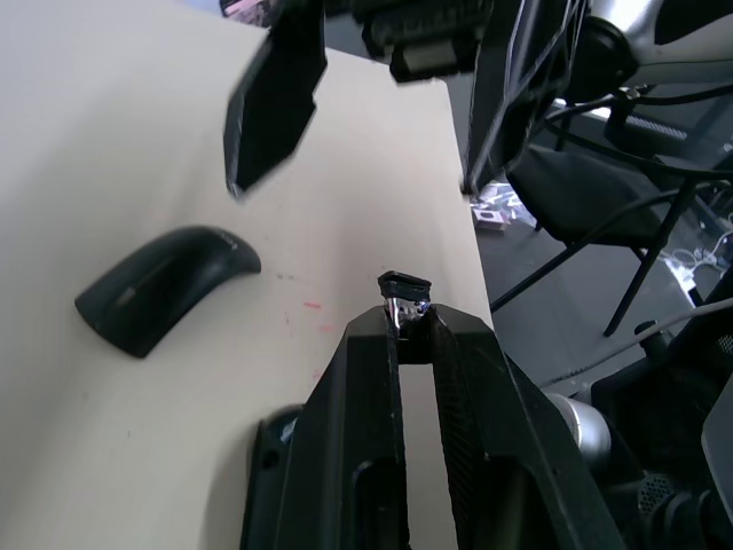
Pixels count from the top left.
At what distance from the camera does pixel column 272, row 146 appear?
A. 5.7in
B. 3.7in

A. 5.7in

Judging by depth only, is pixel column 108, row 378 nearer to the viewer than pixel column 246, row 249?
A. Yes
B. No

A. Yes

Of the two, pixel column 537, row 65 and pixel column 210, row 389, which one is farther back?
A. pixel column 537, row 65
B. pixel column 210, row 389

B. pixel column 210, row 389

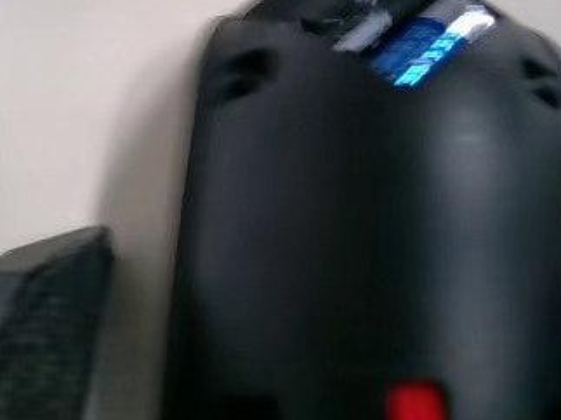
At what distance from the camera does pixel column 506, row 186 appear?
A. 3.5in
B. 6.9in

A. 3.5in

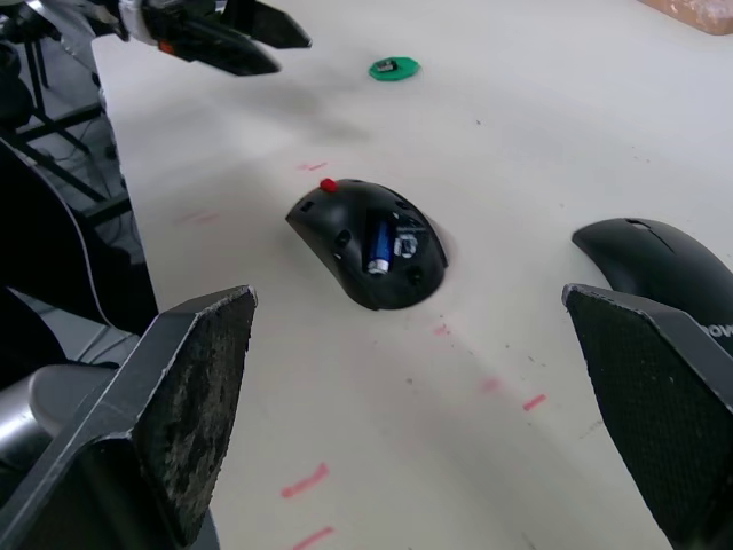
At what distance from the camera does pixel column 254, row 126 appear?
A. 33.1in
B. 15.5in

B. 15.5in

